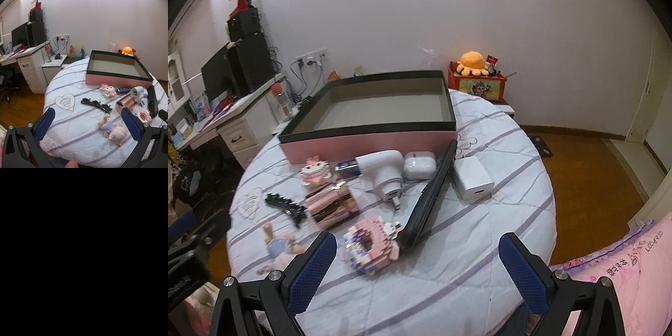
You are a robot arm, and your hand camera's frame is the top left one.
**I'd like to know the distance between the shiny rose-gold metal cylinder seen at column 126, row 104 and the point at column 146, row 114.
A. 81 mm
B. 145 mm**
A.

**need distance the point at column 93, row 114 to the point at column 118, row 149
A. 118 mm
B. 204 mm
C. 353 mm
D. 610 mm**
A.

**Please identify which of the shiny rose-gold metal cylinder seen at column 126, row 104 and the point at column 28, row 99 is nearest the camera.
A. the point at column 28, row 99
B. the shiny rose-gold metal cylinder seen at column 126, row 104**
B.

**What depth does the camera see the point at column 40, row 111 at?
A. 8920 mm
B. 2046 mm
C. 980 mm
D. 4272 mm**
C.

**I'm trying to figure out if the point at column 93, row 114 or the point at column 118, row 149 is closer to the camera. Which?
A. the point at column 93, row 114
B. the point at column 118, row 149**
B.

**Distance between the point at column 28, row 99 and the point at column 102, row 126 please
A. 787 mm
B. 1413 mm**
B.

